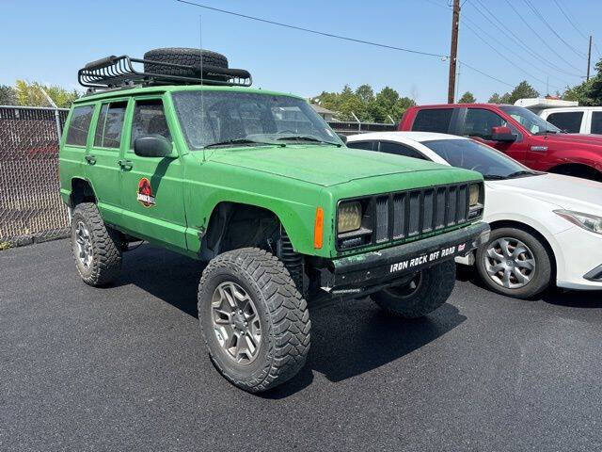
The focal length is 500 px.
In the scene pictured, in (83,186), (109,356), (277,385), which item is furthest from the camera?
(83,186)

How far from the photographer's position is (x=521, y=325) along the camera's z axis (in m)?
4.47

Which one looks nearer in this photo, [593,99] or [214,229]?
[214,229]

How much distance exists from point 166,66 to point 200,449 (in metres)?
3.87

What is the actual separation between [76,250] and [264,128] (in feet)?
9.44

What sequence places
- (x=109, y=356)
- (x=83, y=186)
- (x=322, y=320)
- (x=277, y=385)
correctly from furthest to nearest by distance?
(x=83, y=186), (x=322, y=320), (x=109, y=356), (x=277, y=385)

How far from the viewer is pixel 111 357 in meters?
3.84

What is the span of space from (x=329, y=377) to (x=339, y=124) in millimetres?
12464

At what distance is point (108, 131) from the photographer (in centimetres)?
496

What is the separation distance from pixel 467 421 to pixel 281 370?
116 centimetres

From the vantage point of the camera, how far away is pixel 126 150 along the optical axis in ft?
14.9

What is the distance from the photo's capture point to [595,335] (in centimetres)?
428

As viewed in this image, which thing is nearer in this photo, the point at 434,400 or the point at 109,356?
the point at 434,400

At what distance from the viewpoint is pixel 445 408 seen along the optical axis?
124 inches

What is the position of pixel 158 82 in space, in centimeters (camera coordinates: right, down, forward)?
(-142, -143, 495)

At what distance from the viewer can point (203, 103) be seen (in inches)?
161

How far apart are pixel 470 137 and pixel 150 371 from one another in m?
6.42

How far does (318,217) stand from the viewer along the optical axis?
2.82m

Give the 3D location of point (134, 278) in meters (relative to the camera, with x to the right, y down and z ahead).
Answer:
(-1.96, 0.62, 5.86)

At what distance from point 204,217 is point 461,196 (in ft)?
6.28

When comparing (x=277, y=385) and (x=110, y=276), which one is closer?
(x=277, y=385)

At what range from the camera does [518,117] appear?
8.09 meters

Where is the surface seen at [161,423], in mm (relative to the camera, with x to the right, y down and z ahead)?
(-840, 1185, 2984)
